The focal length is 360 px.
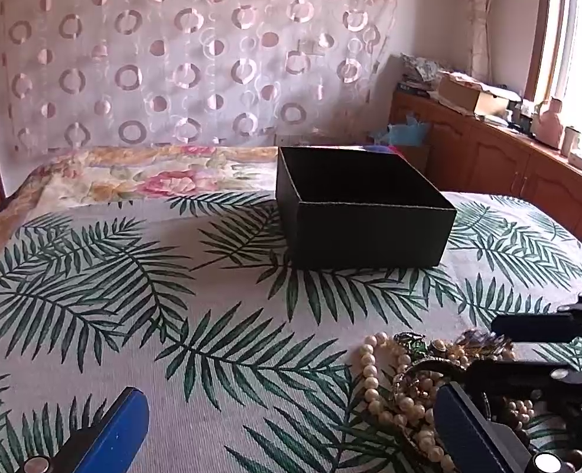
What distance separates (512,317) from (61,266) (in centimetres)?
32.9

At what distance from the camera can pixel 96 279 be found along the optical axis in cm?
24.5

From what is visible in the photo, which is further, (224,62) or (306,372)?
(224,62)

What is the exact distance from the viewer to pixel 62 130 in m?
1.718

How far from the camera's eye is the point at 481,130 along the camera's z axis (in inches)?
60.07

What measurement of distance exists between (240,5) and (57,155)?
132.4 cm

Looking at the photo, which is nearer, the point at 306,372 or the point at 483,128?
the point at 306,372

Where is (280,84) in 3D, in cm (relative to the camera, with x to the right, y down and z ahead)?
(-5.8, -89.1, 199.0)

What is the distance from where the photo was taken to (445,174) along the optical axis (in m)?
1.818

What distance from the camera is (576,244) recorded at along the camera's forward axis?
0.375m

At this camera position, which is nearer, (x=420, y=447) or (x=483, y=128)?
(x=420, y=447)

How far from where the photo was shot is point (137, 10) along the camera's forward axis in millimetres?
1537

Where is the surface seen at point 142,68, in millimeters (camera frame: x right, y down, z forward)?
(-791, -939, 1713)

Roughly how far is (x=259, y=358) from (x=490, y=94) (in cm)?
186.6

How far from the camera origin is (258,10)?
172.8cm

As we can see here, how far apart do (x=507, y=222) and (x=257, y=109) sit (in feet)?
6.060

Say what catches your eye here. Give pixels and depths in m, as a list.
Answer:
- leaf-print bedspread [233, 358]: 0.196 m

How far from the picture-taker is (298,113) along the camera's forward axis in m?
2.096
